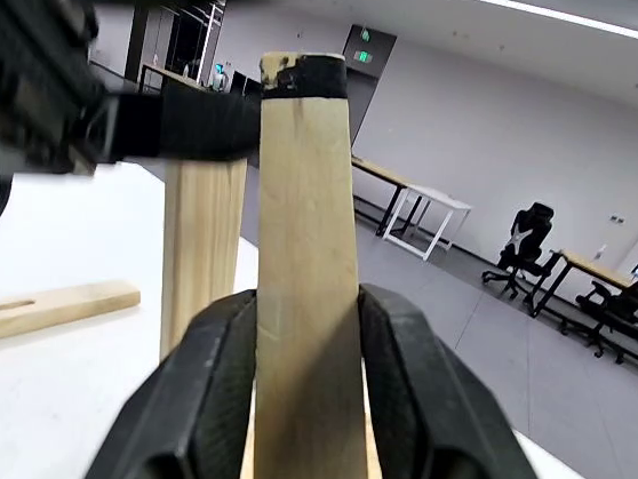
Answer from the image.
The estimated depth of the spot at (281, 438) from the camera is 8.3 cm.
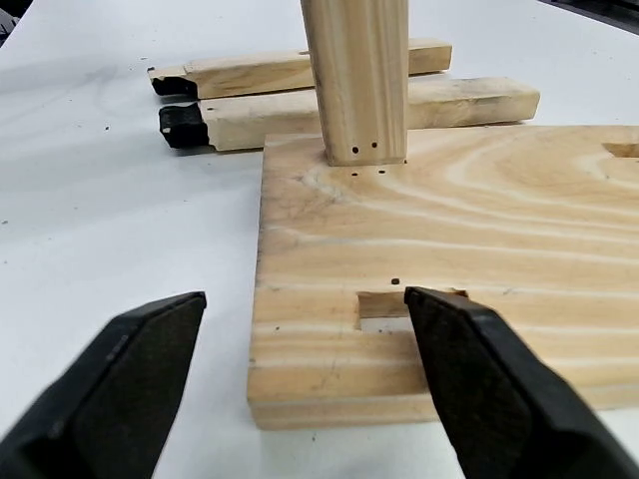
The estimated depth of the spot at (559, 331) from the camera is 10.0 cm.
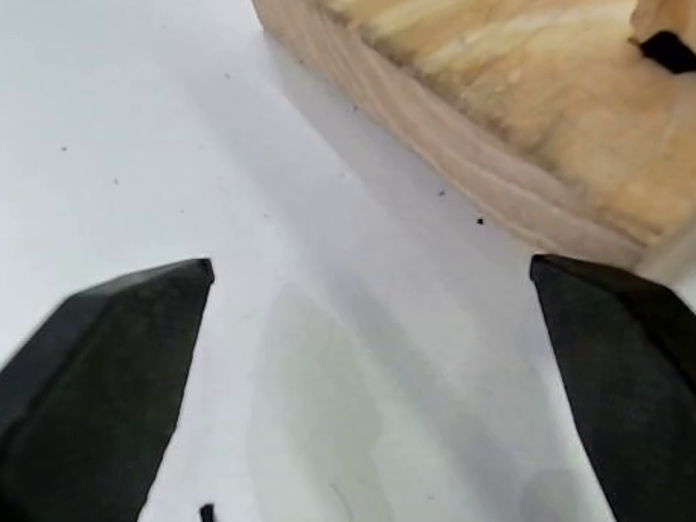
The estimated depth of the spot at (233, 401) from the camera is 11.3 cm.
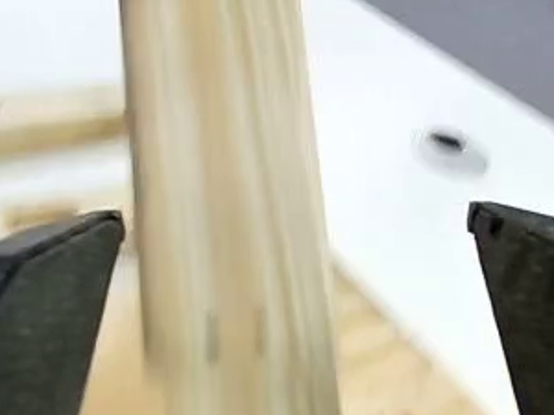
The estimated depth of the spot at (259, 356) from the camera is 10.7 cm.
